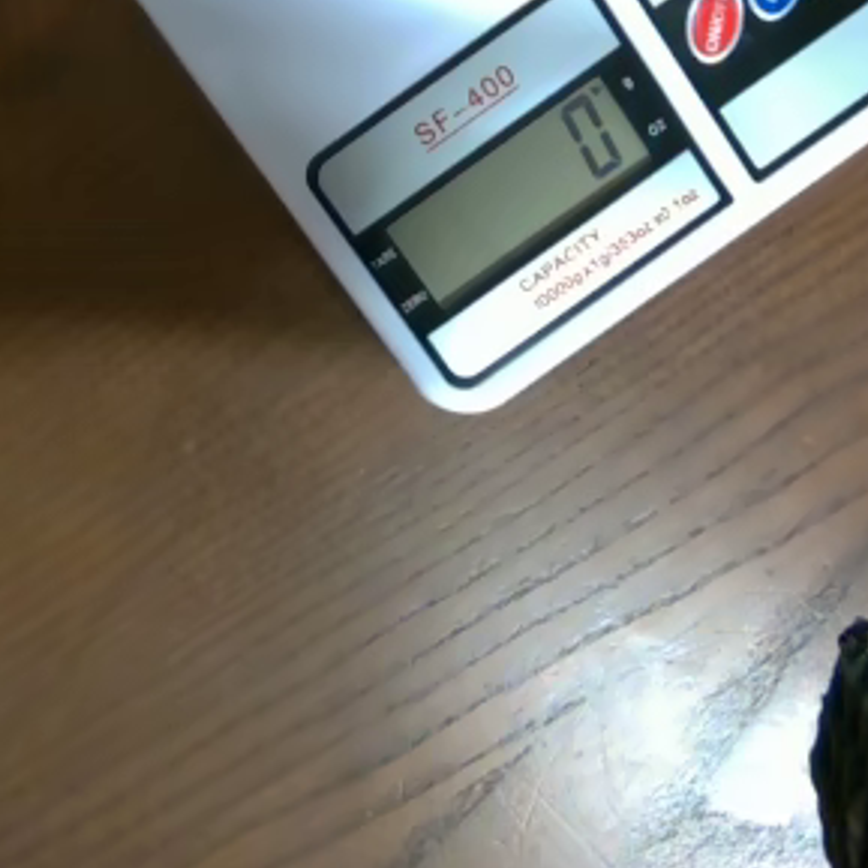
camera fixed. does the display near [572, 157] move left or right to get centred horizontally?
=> left
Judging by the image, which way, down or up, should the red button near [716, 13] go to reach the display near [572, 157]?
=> down
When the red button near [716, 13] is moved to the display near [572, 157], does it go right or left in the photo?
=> left
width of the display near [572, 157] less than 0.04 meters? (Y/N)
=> Y
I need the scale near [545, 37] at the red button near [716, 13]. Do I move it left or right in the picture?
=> right
